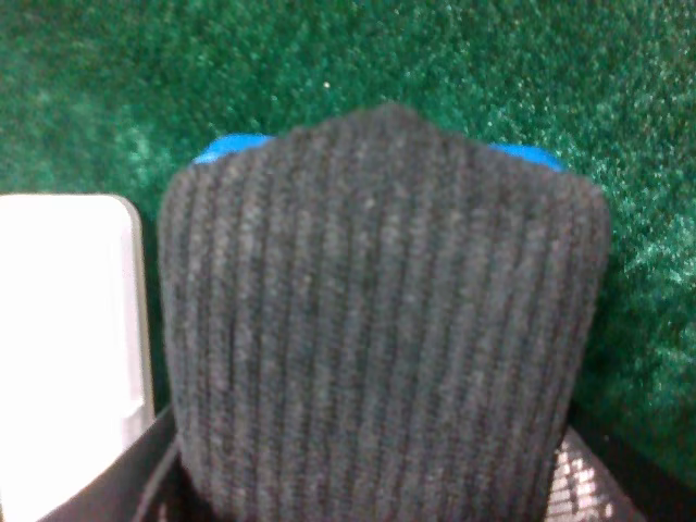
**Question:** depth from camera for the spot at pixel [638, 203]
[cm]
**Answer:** 13.6 centimeters.

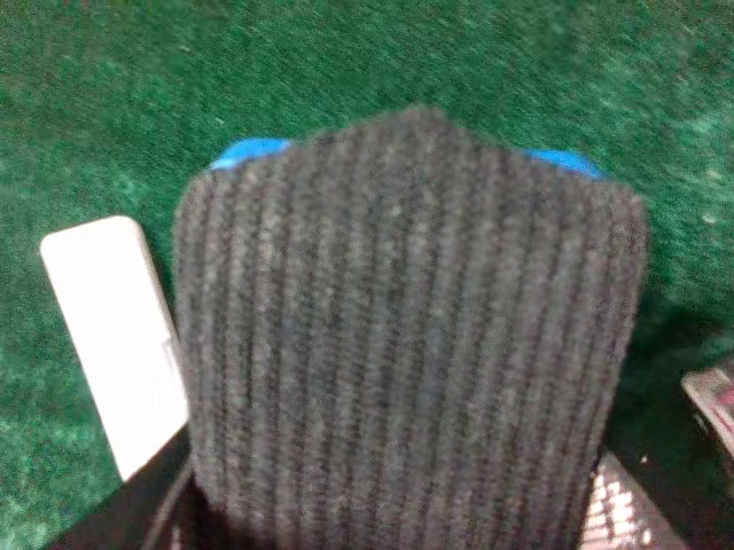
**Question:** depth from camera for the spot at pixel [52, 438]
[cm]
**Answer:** 29.6 centimeters.

